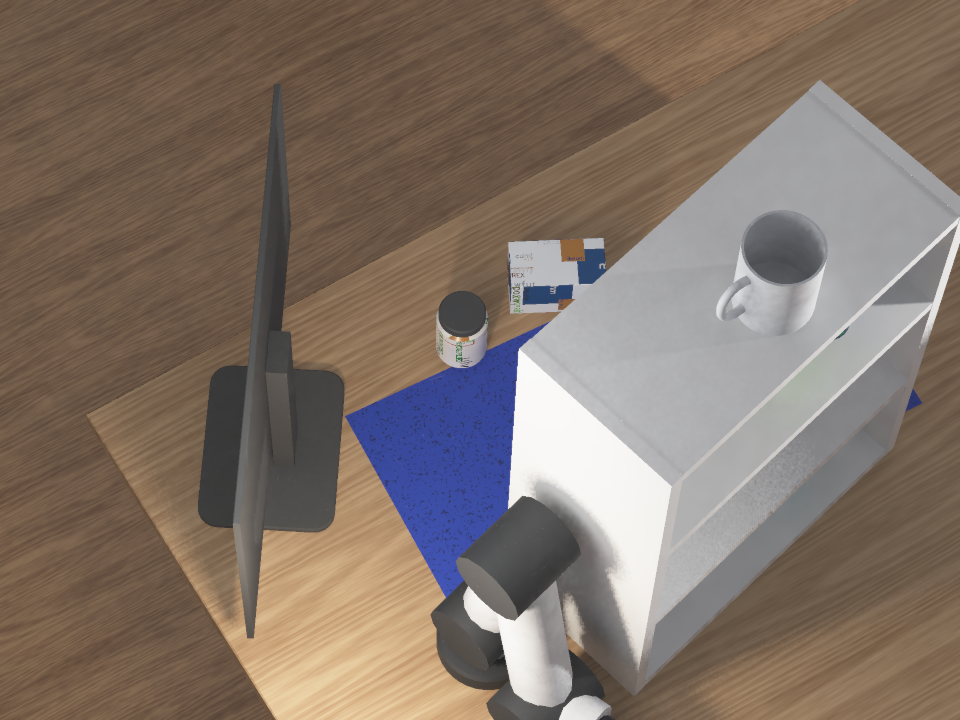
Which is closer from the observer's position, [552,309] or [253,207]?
[552,309]

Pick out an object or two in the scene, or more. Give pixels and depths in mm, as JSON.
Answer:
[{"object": "mug", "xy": [776, 274], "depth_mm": 3463}, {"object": "monitor", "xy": [274, 411], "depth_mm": 3890}]

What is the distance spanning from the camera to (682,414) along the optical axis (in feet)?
11.13

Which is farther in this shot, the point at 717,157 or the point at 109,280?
the point at 109,280

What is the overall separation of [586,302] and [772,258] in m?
0.20

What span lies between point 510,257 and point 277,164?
0.41m

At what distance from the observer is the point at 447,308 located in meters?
4.04

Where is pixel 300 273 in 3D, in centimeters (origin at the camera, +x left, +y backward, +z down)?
(28.9, -522.6, -13.9)

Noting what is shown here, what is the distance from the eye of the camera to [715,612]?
395.4 centimetres

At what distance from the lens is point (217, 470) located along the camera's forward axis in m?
4.03

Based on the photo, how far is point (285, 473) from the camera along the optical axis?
403.3cm

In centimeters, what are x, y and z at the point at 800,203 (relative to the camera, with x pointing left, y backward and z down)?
(-34.7, -350.6, -16.9)

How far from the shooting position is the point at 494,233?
4198 millimetres

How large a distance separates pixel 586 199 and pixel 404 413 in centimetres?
38.8

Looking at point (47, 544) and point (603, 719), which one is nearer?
point (603, 719)

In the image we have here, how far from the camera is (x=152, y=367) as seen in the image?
5148mm

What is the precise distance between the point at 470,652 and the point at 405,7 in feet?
6.13

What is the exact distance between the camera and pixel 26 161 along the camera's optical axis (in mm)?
5307
